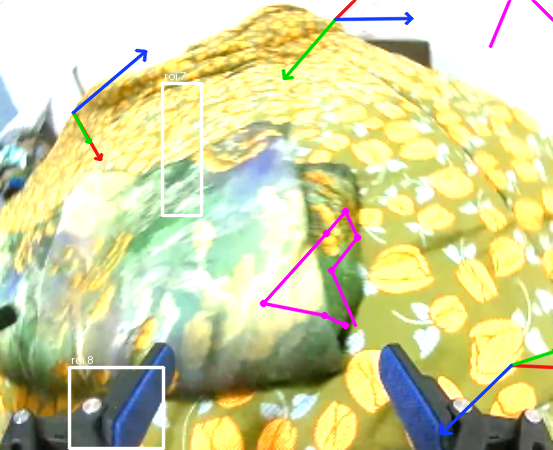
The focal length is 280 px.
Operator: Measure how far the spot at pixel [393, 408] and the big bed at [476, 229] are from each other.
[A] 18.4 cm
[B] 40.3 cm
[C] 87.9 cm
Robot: [A] 18.4 cm
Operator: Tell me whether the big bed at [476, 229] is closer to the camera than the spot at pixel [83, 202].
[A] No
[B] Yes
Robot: [B] Yes
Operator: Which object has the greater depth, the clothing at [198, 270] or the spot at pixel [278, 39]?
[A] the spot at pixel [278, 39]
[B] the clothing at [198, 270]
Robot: [A] the spot at pixel [278, 39]
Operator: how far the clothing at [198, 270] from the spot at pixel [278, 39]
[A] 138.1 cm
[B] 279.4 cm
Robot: [A] 138.1 cm
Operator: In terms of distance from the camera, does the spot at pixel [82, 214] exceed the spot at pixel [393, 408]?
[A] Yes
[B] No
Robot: [A] Yes
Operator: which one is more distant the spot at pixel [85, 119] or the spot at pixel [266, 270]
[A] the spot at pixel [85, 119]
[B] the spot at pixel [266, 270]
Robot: [A] the spot at pixel [85, 119]
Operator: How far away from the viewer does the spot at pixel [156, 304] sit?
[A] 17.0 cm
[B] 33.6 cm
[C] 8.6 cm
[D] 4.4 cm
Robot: [A] 17.0 cm
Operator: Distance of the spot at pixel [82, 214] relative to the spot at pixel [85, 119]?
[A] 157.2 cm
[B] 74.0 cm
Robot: [A] 157.2 cm
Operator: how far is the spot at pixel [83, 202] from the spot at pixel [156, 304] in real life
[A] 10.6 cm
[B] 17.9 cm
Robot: [B] 17.9 cm
